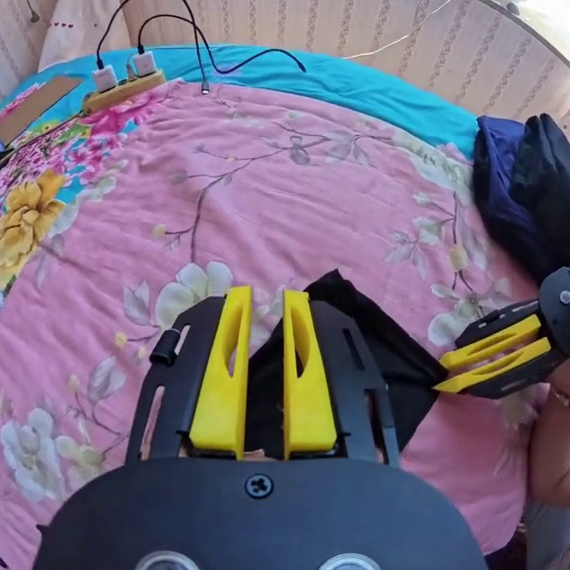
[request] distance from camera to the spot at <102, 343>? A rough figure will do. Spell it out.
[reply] twenty-four centimetres
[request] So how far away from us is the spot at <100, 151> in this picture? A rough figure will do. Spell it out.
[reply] thirty-seven centimetres
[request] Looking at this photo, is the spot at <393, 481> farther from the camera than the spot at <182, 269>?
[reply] no
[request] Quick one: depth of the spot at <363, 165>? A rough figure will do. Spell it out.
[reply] thirty-seven centimetres
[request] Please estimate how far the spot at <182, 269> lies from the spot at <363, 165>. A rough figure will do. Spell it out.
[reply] thirty-one centimetres
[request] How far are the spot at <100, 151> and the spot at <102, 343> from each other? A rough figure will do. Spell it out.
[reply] thirty-nine centimetres
